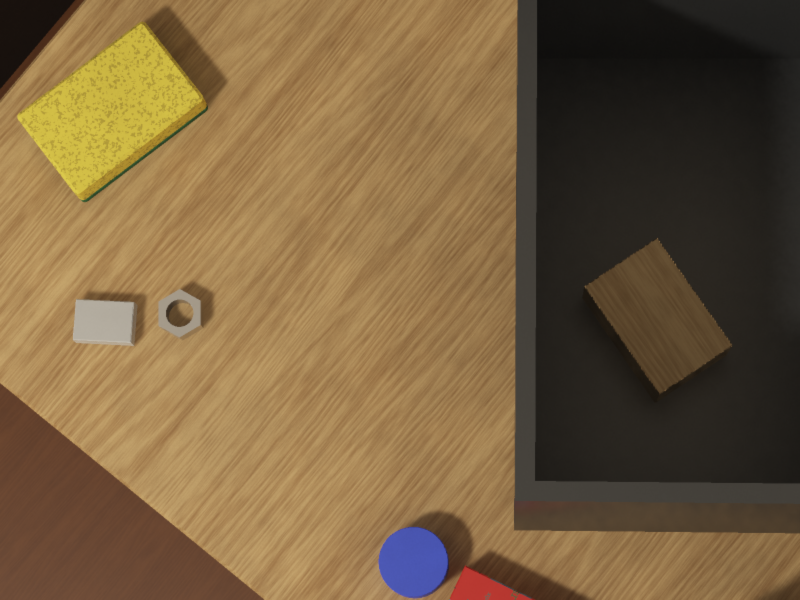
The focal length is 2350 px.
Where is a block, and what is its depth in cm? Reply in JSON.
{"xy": [656, 320], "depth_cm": 137.5}
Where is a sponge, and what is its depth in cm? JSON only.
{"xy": [113, 111], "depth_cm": 142.8}
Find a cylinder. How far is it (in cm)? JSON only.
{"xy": [413, 562], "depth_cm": 137.7}
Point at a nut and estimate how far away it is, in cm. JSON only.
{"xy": [176, 300], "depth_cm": 142.4}
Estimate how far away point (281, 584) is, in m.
1.405
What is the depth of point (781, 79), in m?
1.438
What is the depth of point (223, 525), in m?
1.412
